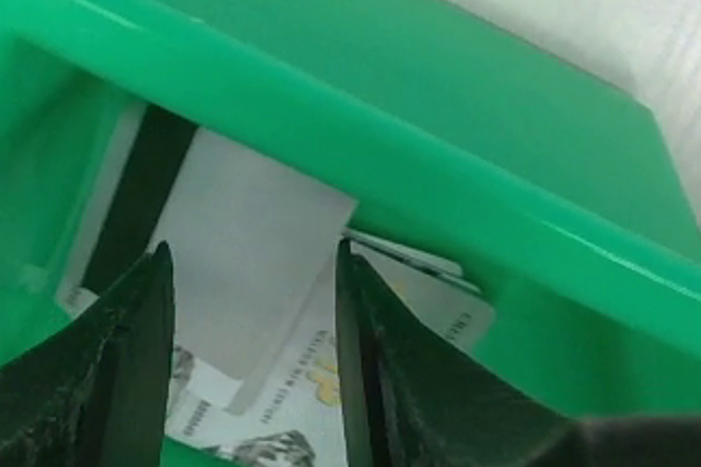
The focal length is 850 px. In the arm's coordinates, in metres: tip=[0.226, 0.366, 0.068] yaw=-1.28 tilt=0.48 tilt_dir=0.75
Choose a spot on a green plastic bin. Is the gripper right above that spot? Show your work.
Green plastic bin: at (630, 299)
Spot straight below the gripper: (298, 180)
Error right in the image: about 0.056 m
Error up in the image: about 0.023 m, ignoring height (the point only appears below the landing spot because of the viewpoint)
Image right, in the arm's axes = (cos(yaw), sin(yaw)) = (cos(-1.28), sin(-1.28)) = (0.287, -0.958)
Image up, in the arm's axes = (-sin(yaw), cos(yaw)) = (0.958, 0.287)
Move = error right * image right + error up * image up = 0.056 * (0.287, -0.958) + 0.023 * (0.958, 0.287) = (0.038, -0.047) m
New position = tip + move = (0.226, 0.366) + (0.038, -0.047) = (0.264, 0.319) m
Length of the move = sqrt(0.038^2 + (-0.047)^2) = 0.060 m
Lined up (within 0.02 m)? 0.060 >= 0.02, so no
